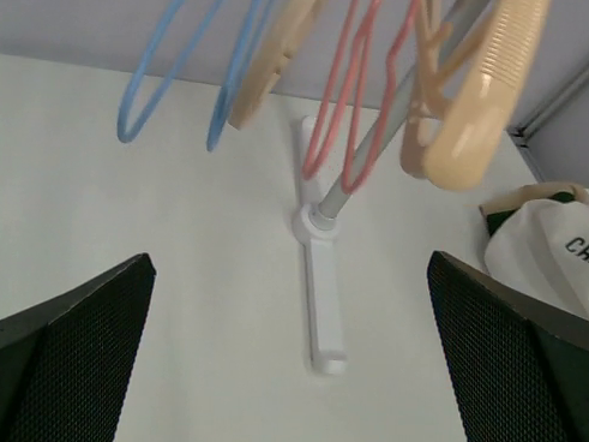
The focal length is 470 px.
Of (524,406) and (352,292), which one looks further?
(352,292)

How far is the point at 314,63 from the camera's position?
719 millimetres

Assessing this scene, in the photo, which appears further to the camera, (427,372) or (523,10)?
(427,372)

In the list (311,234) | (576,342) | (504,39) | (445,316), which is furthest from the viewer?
(311,234)

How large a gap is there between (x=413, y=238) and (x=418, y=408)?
0.770 feet

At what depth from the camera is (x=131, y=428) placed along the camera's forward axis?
0.401 metres

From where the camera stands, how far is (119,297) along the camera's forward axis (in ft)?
0.406

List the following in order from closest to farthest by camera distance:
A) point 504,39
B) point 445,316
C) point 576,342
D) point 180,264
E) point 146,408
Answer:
point 576,342, point 445,316, point 504,39, point 146,408, point 180,264

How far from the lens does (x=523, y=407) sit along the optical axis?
92 mm

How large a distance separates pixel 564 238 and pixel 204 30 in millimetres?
549

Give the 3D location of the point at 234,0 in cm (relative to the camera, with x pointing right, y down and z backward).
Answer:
(-7.9, -28.8, -60.3)

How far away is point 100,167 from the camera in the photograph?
538mm

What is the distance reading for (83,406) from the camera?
4.09 inches

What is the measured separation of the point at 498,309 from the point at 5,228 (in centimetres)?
48.5

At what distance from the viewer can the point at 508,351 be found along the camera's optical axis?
0.098m

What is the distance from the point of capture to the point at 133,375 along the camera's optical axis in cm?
42.4

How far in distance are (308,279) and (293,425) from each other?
0.160 metres

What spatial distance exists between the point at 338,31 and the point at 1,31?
1.455ft

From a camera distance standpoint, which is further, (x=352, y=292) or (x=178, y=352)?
(x=352, y=292)

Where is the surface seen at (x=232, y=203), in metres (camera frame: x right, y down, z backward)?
(-0.077, -0.022, -0.578)

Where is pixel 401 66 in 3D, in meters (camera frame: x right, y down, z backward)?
(0.176, -0.254, -0.763)

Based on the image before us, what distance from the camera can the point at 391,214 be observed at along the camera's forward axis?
0.670 m

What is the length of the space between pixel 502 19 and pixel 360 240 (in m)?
0.455
